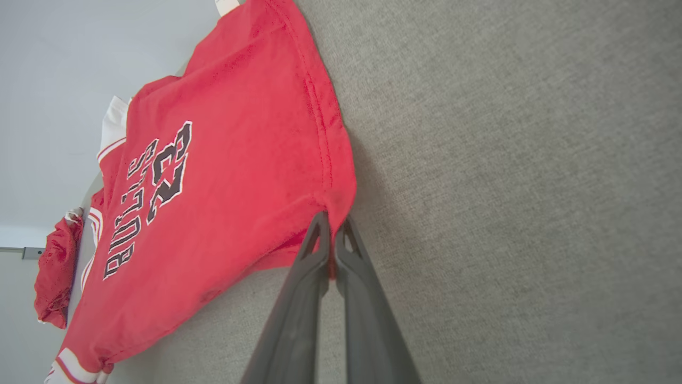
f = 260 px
Q: what is distance of the spot at pixel (497, 280) to the camera
[A] 62 millimetres
[B] 16 millimetres
[C] 32 millimetres
[D] 123 millimetres
A: D
Q: What's the camera's distance to the spot at pixel (91, 32)?
[A] 272 millimetres
[B] 1189 millimetres
[C] 727 millimetres
[D] 444 millimetres
A: D
Q: How far from the camera would you say the spot at pixel (365, 191) is?
[A] 161 millimetres
[B] 284 millimetres
A: A
Q: More than 200 millimetres between the camera and the spot at pixel (595, 174)?
[A] No
[B] Yes
A: A
Q: the depth at the spot at pixel (584, 27)?
[A] 67 millimetres
[B] 115 millimetres
A: B
Q: depth from camera for the spot at pixel (252, 229)
[A] 181 millimetres
[B] 1187 millimetres
[C] 634 millimetres
[D] 339 millimetres
A: A
Q: In this picture, how far from the camera is the spot at pixel (597, 87)?
[A] 493 millimetres
[B] 110 millimetres
[C] 233 millimetres
[D] 52 millimetres
A: B
